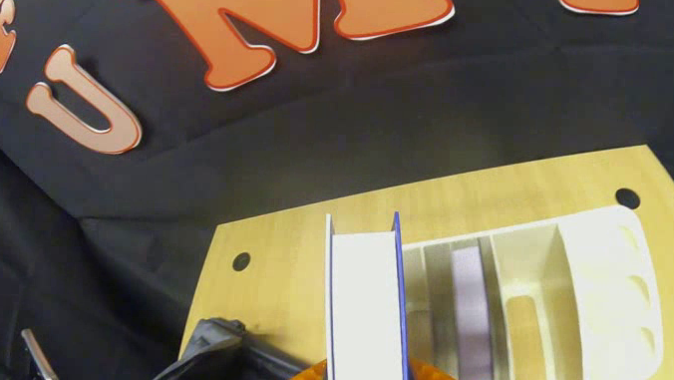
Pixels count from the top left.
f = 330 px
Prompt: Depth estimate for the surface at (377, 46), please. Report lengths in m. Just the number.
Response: 0.398

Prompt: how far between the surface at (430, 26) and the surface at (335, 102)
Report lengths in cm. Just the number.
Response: 20.5

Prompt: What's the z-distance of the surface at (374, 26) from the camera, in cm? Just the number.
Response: 36.8

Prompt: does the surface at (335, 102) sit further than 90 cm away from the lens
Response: no

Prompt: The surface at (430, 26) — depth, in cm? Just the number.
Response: 35.9

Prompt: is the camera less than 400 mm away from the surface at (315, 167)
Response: no

